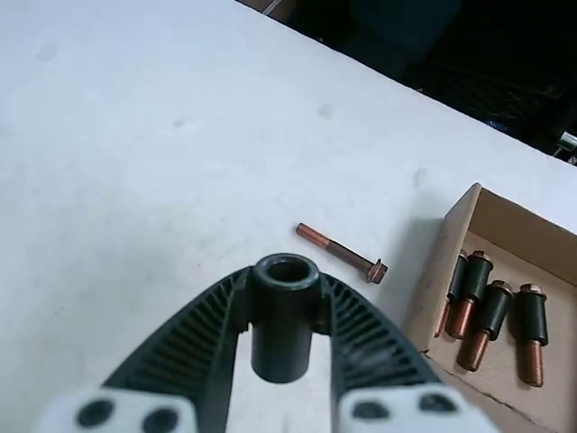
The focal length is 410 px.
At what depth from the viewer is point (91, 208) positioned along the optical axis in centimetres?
29.7

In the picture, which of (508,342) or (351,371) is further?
(508,342)

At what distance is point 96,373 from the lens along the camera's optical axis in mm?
238

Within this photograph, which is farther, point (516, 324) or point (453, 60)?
point (453, 60)

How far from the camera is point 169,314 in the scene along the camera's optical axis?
265 millimetres

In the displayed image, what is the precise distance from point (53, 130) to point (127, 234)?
11.8 cm

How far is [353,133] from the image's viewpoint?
395 mm

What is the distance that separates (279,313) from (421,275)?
22.2 cm

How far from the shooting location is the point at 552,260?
33.2cm

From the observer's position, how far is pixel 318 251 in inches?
12.32

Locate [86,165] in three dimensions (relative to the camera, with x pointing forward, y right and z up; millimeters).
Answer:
(317, -164, 40)

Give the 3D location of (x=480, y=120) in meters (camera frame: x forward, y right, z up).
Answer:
(0.704, 0.317, 0.167)

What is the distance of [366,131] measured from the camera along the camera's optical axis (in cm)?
40.0

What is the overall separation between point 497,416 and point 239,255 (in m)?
0.19

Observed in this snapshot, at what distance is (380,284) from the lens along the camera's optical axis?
30.7cm

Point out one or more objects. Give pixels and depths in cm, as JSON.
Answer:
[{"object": "sleeve", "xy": [284, 343], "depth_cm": 12.7}]

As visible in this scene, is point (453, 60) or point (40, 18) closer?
point (40, 18)

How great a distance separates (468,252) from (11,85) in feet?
1.35
